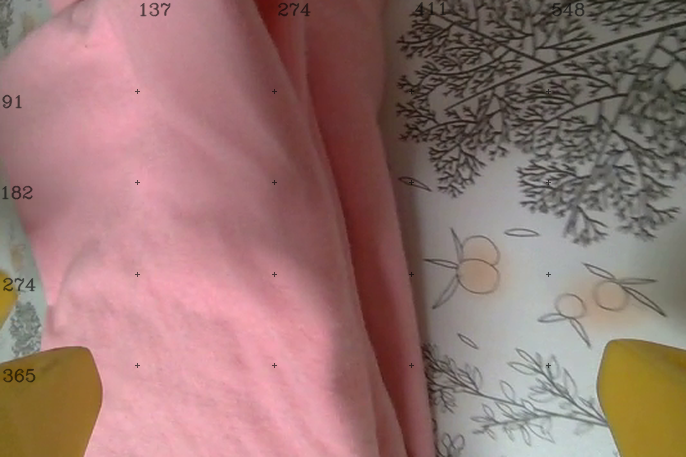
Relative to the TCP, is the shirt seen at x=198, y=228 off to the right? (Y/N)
N.

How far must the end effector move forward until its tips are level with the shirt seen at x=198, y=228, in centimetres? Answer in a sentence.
I'd say 4.2 cm.

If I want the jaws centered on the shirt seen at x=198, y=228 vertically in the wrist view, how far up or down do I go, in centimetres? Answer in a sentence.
Jog 0.5 cm up.

